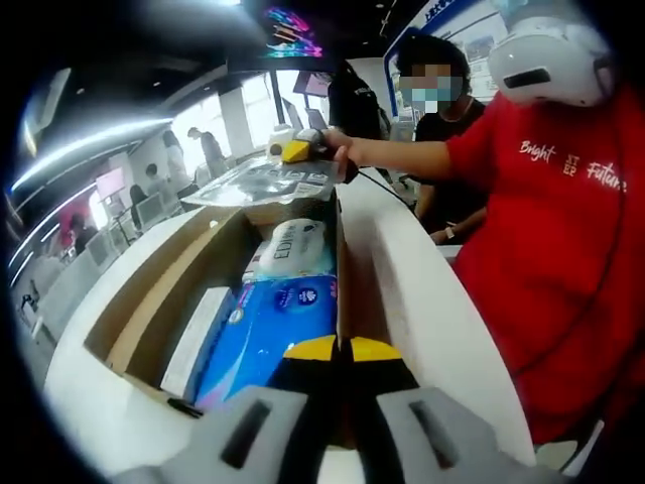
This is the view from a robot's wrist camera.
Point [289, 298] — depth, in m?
approximately 0.165m

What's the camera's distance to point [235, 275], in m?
approximately 0.254m

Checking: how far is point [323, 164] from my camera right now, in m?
approximately 0.219m

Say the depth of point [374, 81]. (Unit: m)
approximately 3.315m

